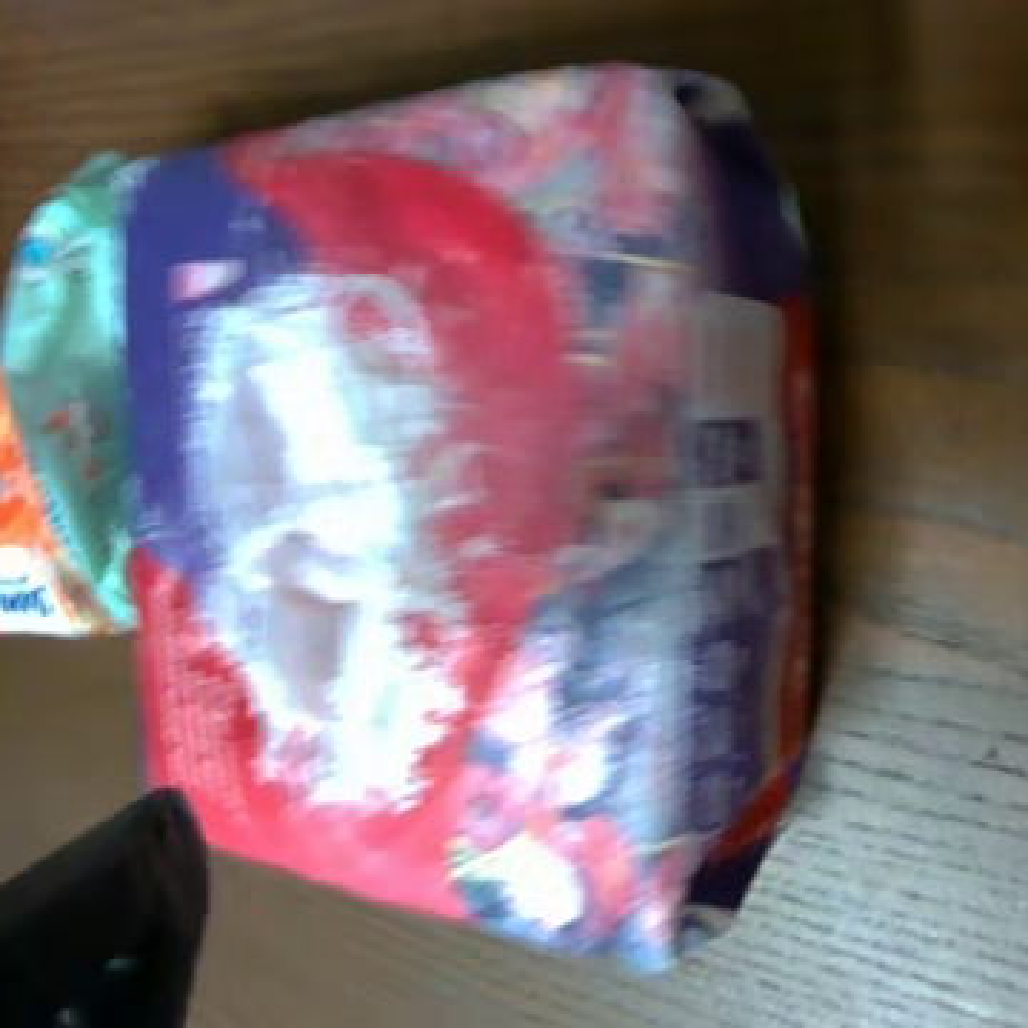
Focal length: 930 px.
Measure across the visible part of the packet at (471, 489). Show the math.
Physical size ≈ 12.6 cm
Edge pixels: (471, 87), (471, 920)
Apparent size = 920 - 87 = 833 px
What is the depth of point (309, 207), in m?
0.14
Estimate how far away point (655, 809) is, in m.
0.12
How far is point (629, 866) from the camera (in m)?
0.13
